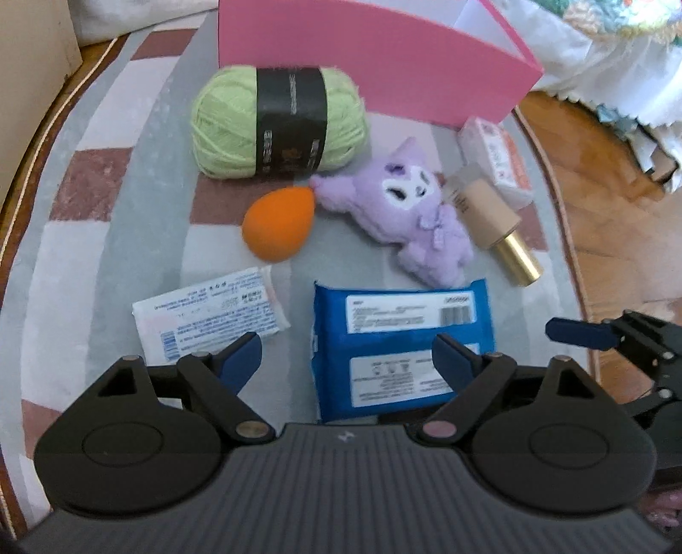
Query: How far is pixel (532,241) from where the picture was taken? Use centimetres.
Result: approximately 27.8 cm
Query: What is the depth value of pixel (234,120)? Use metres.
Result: approximately 0.165 m
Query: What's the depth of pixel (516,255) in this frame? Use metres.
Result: approximately 0.231 m
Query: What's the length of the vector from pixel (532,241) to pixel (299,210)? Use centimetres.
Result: approximately 23.3 cm
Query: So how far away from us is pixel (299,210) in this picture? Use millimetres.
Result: approximately 185 mm
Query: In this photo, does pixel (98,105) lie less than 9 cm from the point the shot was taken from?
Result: no
